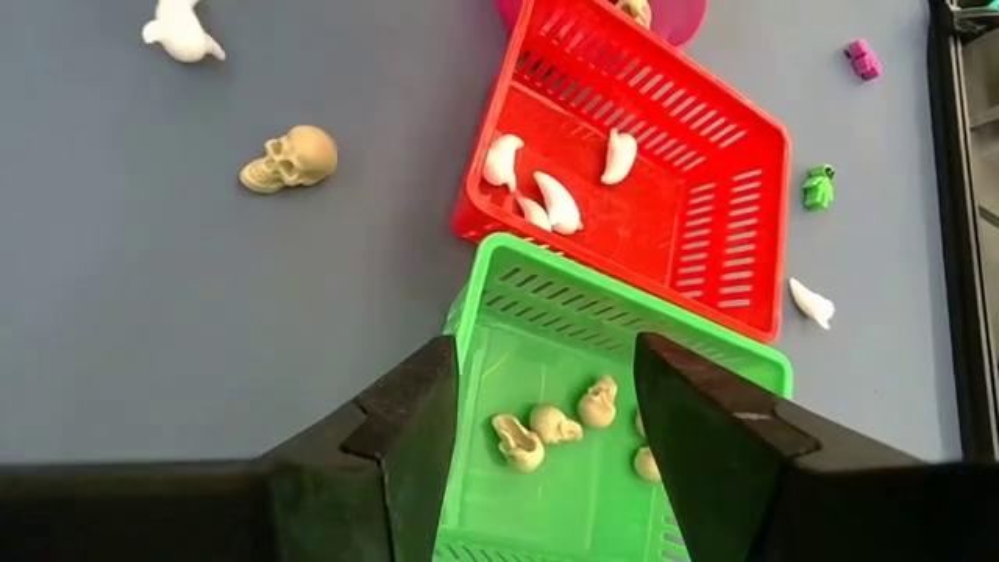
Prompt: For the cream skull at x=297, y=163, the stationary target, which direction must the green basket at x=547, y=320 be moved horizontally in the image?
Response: left

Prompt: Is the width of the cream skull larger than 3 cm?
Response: no

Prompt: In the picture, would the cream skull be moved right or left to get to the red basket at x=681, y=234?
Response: right

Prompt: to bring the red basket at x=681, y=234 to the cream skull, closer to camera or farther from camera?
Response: closer

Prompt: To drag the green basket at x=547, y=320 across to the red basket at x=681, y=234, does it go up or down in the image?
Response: up

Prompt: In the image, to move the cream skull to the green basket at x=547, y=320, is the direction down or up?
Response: down

